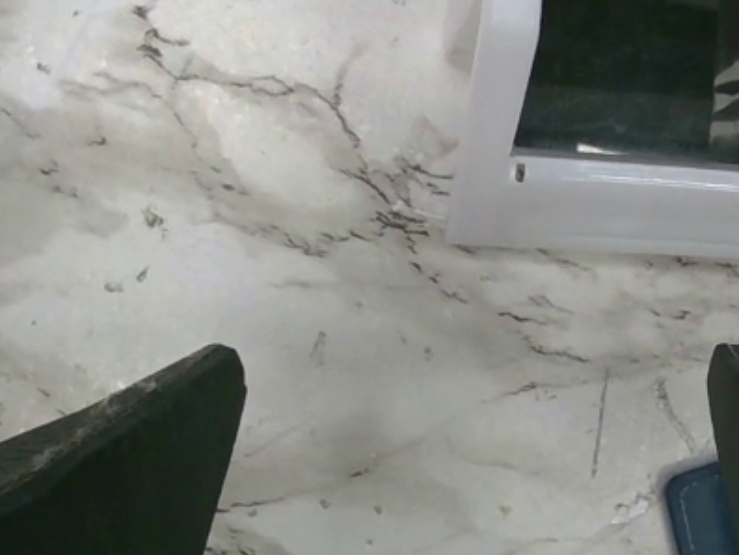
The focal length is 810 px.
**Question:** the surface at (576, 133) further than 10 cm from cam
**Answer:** yes

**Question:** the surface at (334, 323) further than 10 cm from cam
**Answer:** yes

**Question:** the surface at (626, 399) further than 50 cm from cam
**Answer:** no

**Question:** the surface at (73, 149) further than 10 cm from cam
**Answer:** yes

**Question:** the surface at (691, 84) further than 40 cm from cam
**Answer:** no

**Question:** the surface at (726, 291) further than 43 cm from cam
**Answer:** no

